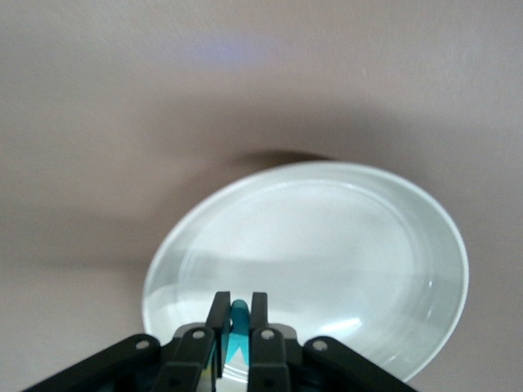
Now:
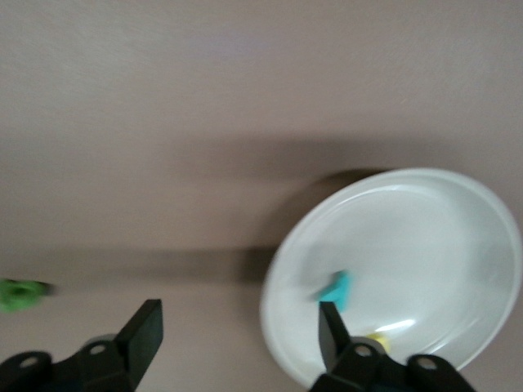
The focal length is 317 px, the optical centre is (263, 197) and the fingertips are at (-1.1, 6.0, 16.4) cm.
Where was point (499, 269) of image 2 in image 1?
[440, 304]
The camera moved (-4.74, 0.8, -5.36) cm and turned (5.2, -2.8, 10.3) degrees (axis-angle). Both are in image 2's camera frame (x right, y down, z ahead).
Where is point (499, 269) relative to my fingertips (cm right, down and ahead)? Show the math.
Same point in image 1: (440, 304)
Lens distortion: small
With the camera's turn undone = (440, 304) rotated by (-5.2, 2.8, -10.3) degrees = (487, 303)
Disparity in y = 303 − 269 = 34 px
Pixels from centre = 303 − 197 = 106 px
Depth = (focal length × move down − pixels from centre × move ahead) ÷ disparity = (317 × 0.8 − 106 × (-5.36)) ÷ 34 = (253.6 − (-568.16)) ÷ 34 = 821.76 ÷ 34 = 24.2 cm
Right of the camera ≈ 18.3 cm
Down from the camera ≈ 5.6 cm
Offset = (right, down, depth) − fingertips = (18.3, 5.6, 24.2) − (-1.1, 6.0, 16.4) = (19.4, -0.4, 7.8) cm
Between the fingers? no
